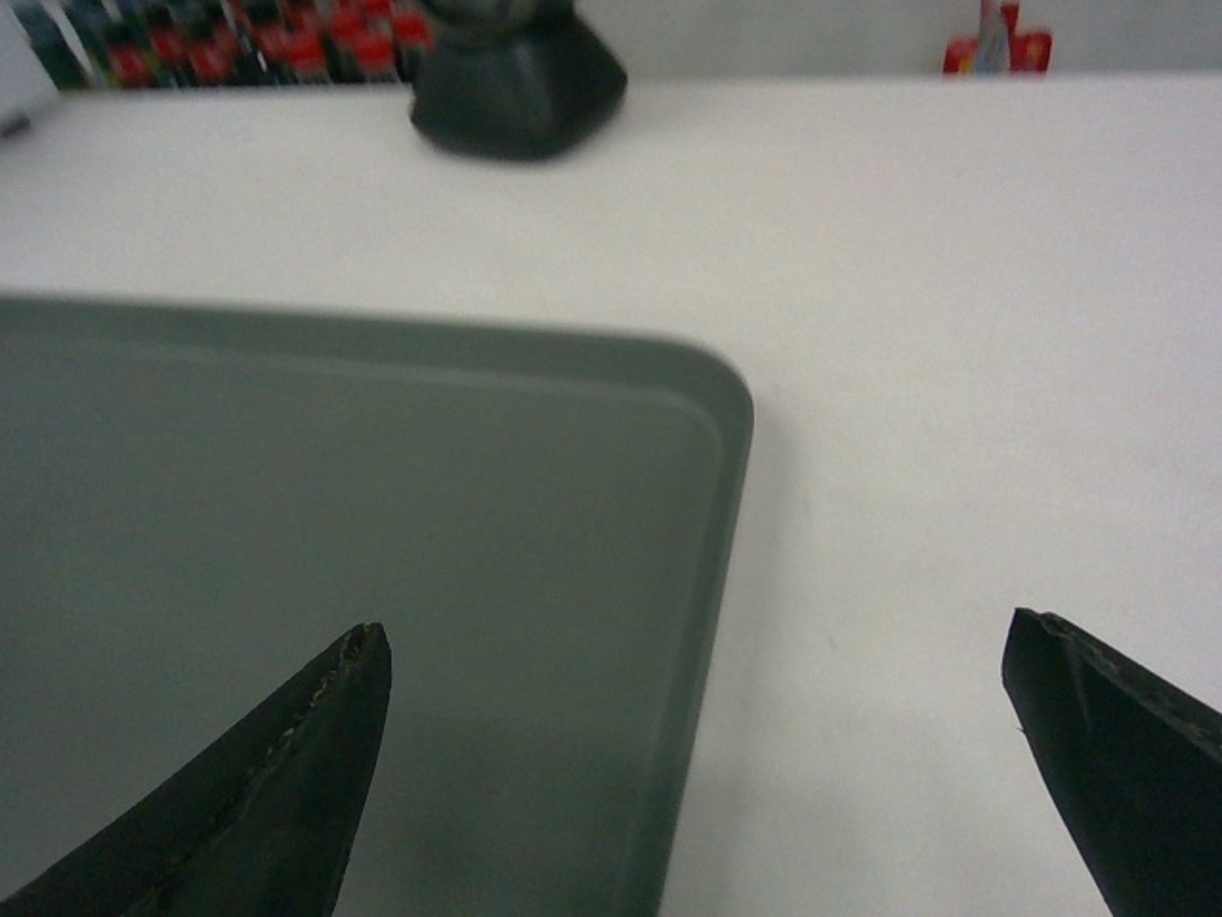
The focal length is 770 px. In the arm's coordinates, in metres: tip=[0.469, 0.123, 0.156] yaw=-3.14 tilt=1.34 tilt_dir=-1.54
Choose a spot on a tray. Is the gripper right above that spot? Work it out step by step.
Tray: at (440, 501)
Going straight down, the gripper lands at: (706, 844)
Offset right in the image: about -0.070 m
Offset up in the image: about 0.093 m
Image right, in the arm's axes = (cos(yaw), sin(yaw)) = (cos(-3.14), sin(-3.14)) = (-1.000, -0.002)
Image up, in the arm's axes = (-sin(yaw), cos(yaw)) = (0.002, -1.000)
Move = offset right * image right + offset up * image up = -0.070 * (-1.000, -0.002) + 0.093 * (0.002, -1.000) = (0.070, -0.093) m
Goal = tip + move = (0.469, 0.123) + (0.070, -0.093) = (0.539, 0.030) m
Length of the move = sqrt(0.070^2 + (-0.093)^2) = 0.116 m
Lined up (within 0.02 m)? 0.116 >= 0.02, so no
